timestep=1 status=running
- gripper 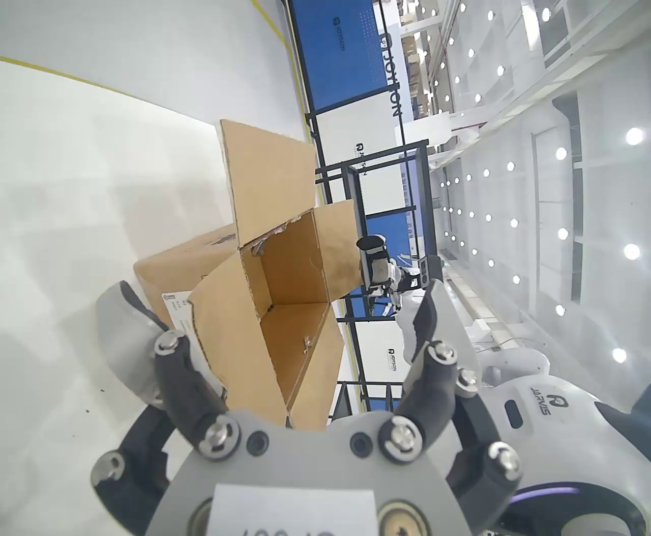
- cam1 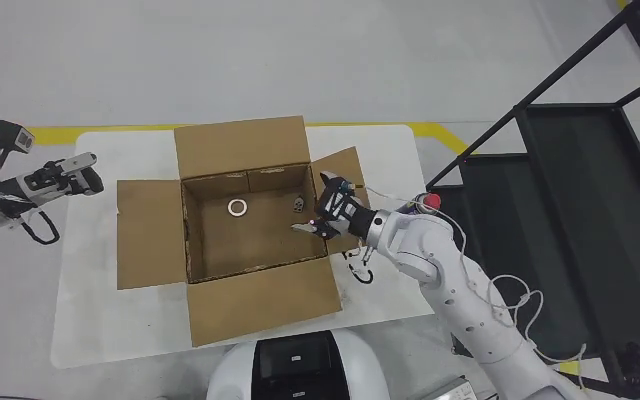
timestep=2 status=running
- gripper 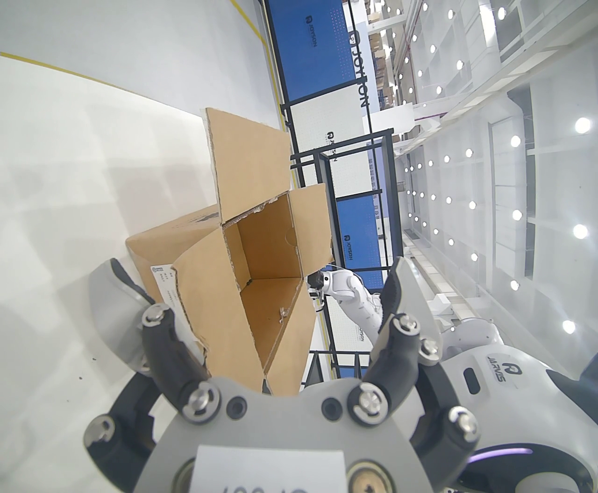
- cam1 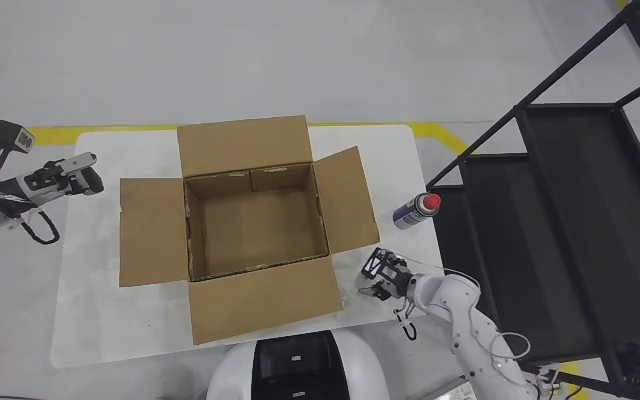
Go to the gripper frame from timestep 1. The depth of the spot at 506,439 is 41 centimetres.
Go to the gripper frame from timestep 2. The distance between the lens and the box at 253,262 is 62 centimetres.
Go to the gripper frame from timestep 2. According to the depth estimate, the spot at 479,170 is 423 centimetres from the camera.
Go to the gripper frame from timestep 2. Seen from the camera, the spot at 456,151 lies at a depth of 471 centimetres.
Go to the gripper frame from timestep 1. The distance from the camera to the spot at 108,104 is 29 centimetres.
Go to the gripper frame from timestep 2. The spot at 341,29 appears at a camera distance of 259 centimetres.
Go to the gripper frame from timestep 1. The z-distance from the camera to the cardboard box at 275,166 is 30 centimetres.
